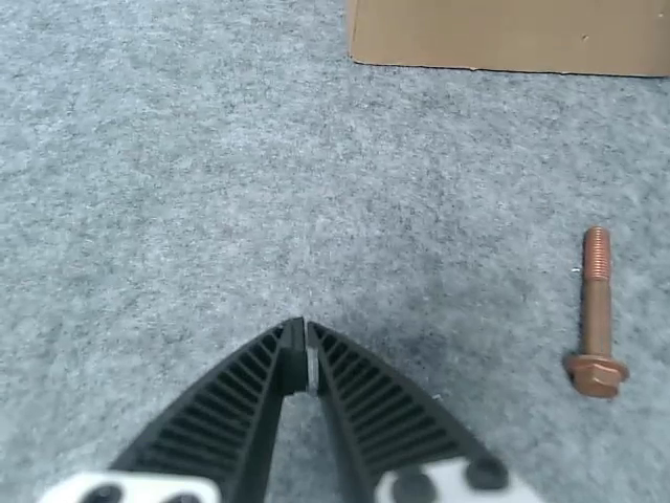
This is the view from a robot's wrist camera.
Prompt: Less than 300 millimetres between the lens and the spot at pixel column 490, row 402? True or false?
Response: True

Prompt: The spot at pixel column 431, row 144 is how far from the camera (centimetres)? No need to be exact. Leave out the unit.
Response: 23

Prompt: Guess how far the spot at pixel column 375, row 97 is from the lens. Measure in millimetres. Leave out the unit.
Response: 242

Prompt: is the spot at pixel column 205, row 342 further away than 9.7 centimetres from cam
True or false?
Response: True

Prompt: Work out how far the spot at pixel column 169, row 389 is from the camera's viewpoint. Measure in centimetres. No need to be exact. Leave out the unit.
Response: 17

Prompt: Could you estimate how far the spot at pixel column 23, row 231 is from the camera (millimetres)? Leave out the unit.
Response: 191

